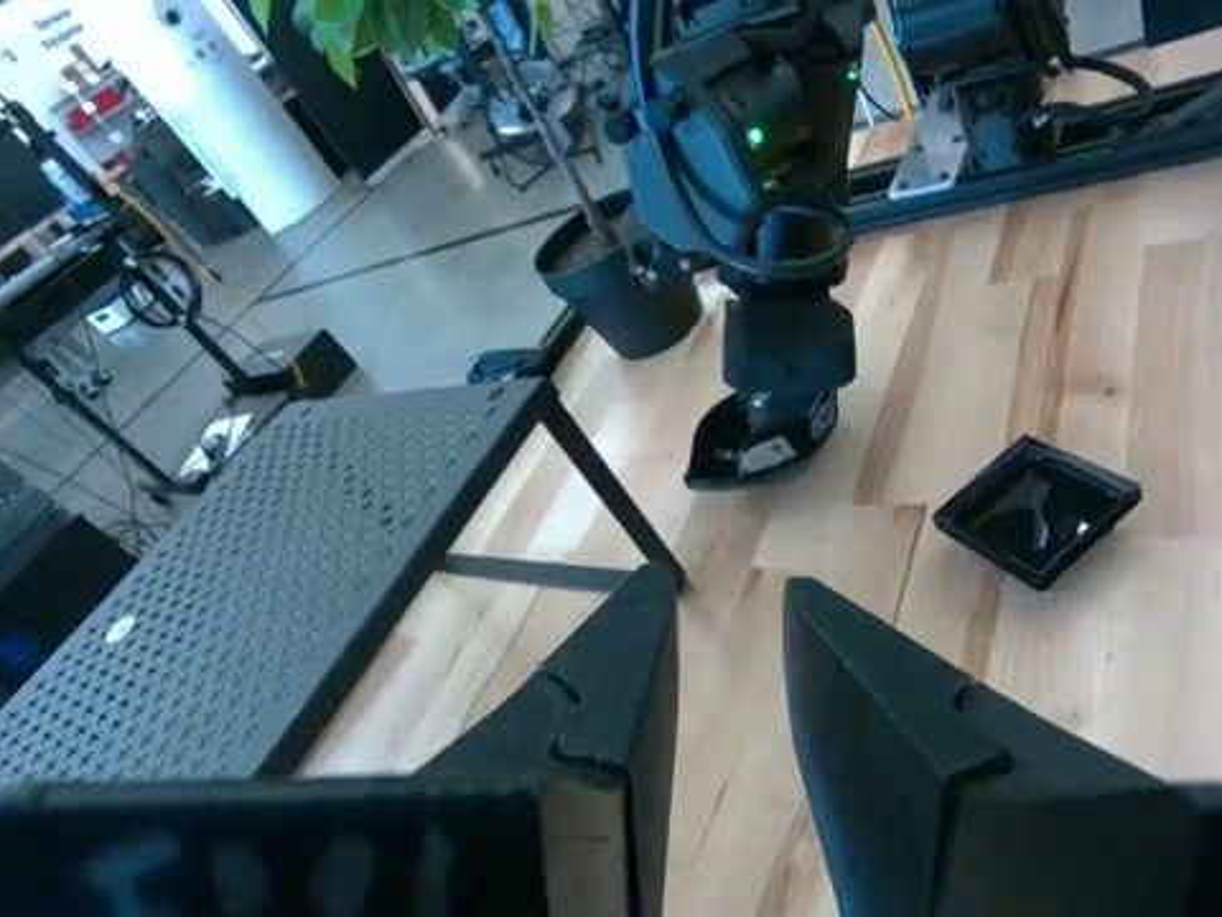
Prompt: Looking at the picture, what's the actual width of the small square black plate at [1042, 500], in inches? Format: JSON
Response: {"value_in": 2.4}

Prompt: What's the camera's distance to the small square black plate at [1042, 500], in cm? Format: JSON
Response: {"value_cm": 36.8}

